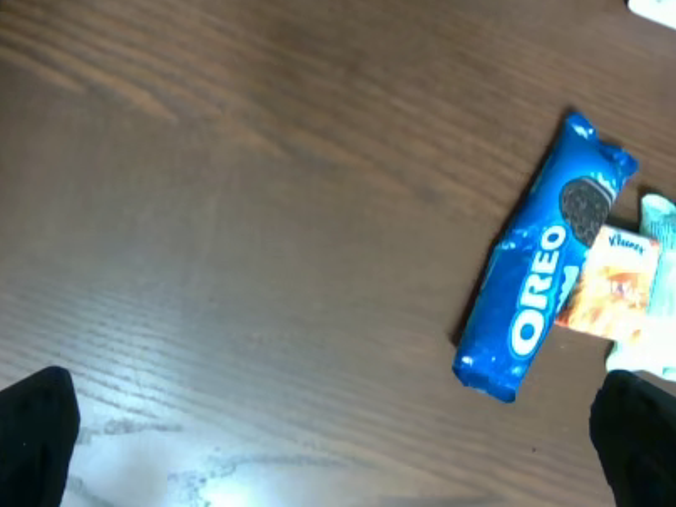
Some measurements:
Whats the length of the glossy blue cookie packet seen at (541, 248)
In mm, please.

186 millimeters

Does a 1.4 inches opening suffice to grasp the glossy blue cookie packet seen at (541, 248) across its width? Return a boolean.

False

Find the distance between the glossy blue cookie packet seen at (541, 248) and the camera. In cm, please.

35.0 centimeters

